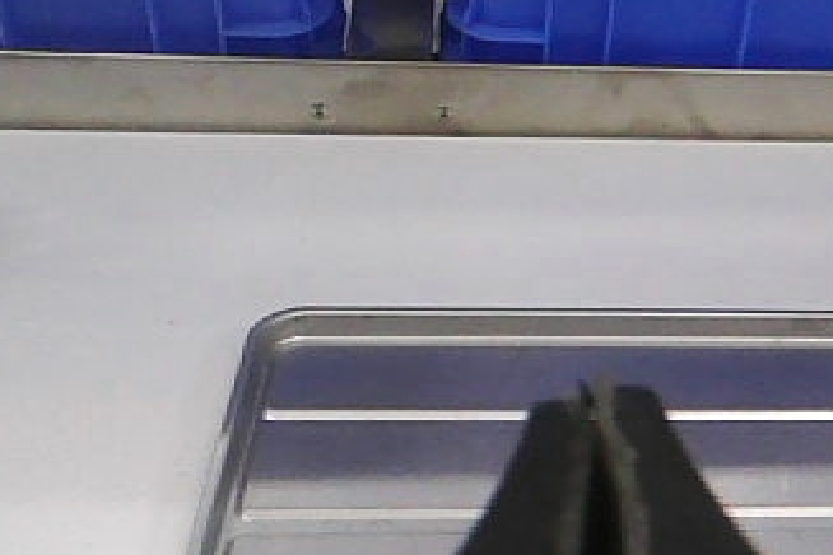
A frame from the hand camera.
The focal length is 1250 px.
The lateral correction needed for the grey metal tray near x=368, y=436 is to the left.
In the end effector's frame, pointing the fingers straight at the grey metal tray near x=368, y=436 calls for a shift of 0.069 metres to the left and 0.151 metres down.
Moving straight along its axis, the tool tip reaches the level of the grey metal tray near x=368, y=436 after 0.236 metres.
